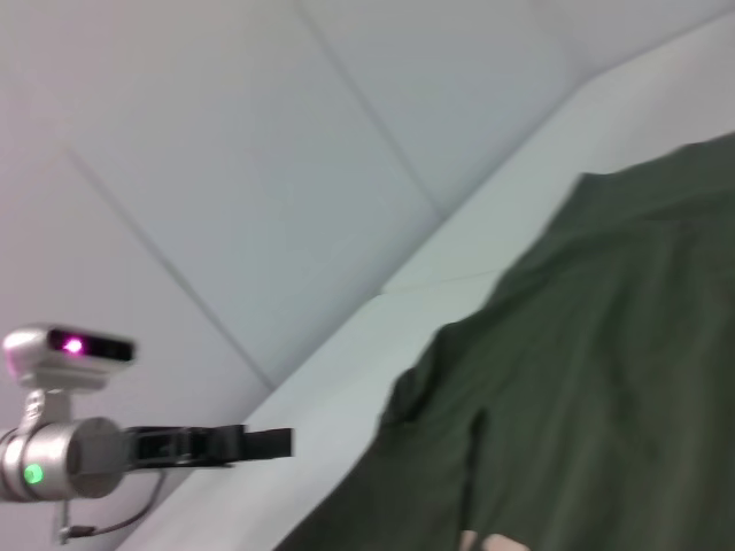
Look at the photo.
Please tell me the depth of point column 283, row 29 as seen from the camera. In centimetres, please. around 101.0 centimetres
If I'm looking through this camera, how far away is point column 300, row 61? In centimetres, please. around 102.5 centimetres
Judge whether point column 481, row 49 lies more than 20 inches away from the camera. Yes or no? yes
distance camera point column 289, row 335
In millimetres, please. around 1008 millimetres
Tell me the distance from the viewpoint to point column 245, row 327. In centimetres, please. around 97.8 centimetres
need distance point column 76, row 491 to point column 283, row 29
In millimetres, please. around 733 millimetres
